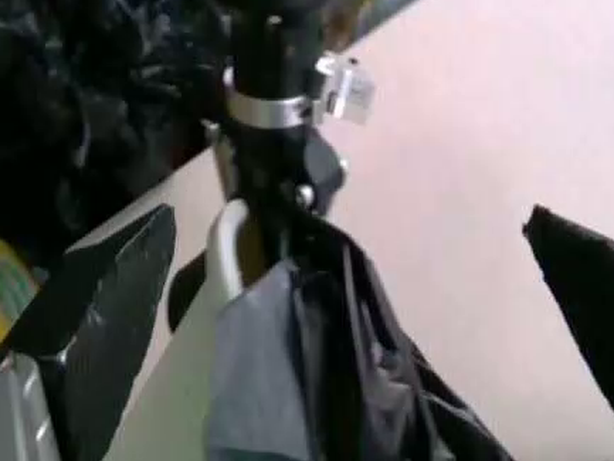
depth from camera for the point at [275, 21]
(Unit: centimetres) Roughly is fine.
Roughly 21cm
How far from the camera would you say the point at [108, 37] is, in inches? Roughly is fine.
Roughly 25in
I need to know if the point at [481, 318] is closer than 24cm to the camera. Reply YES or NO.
NO
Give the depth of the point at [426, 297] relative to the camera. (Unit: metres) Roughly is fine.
Roughly 0.57m
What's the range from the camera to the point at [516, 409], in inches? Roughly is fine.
Roughly 19in
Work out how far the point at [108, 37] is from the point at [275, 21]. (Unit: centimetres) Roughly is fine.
Roughly 51cm
